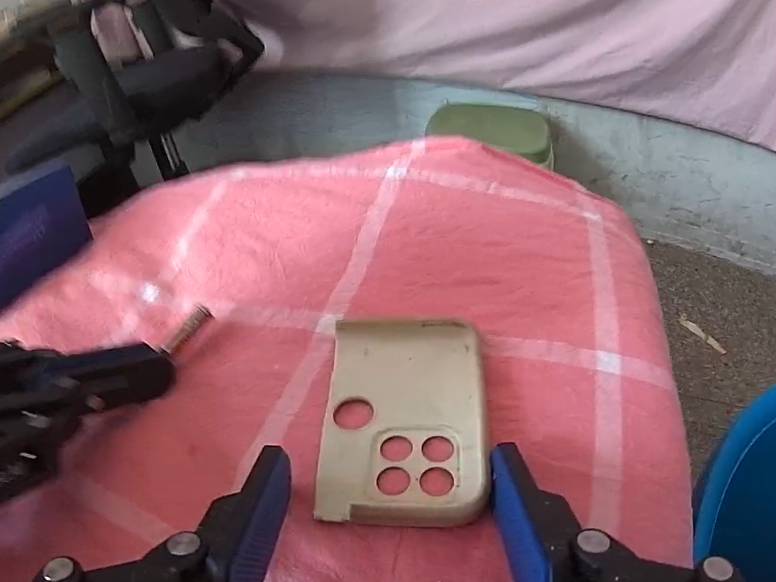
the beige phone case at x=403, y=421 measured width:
0.048 m
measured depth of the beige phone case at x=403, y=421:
0.128 m
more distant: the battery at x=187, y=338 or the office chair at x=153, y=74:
The office chair
